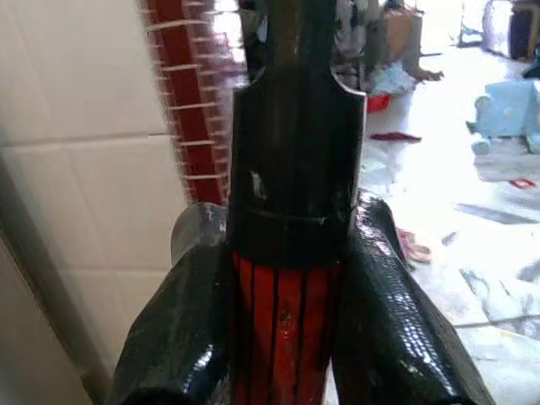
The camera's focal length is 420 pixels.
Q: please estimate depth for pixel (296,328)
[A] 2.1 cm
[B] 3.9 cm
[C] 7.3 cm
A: [C] 7.3 cm
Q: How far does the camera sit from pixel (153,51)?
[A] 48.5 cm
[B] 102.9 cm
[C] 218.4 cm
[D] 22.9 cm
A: [A] 48.5 cm
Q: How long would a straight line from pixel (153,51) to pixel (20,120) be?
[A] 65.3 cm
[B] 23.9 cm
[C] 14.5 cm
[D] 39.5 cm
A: [B] 23.9 cm
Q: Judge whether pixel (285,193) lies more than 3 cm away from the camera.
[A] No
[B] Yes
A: [B] Yes
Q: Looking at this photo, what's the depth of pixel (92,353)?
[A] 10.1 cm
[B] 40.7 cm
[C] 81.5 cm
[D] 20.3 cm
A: [C] 81.5 cm
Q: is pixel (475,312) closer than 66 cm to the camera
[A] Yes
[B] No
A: [B] No
